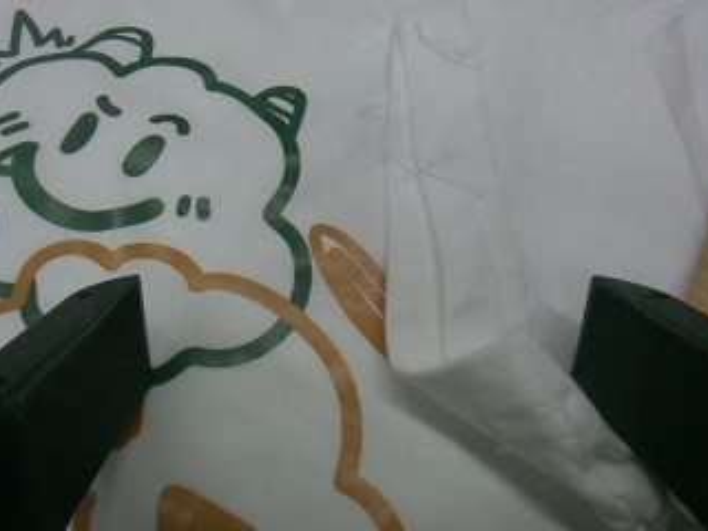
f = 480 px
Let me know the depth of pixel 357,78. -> 0.127 metres
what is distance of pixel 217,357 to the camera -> 0.088 metres
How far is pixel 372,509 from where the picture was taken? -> 0.079 metres
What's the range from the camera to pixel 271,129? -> 0.115 metres
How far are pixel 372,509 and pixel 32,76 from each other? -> 0.139 metres
